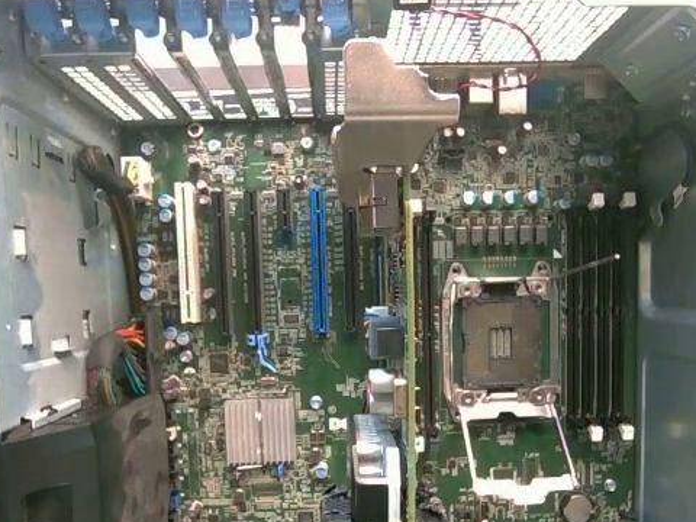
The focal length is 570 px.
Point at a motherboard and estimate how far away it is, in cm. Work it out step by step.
Position in the image: (284, 306)
Endpoints: (164, 361), (630, 308)
Size in the image = √((630 - 164)² + (361 - 308)²) = 469 px
True size ≈ 30.5 cm
Depth = focal length × true size / size in the image = 570 × 30.5 / 469 = 37.1 cm
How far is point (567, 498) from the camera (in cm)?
37.9
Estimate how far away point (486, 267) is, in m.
0.37
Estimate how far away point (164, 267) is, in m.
0.36
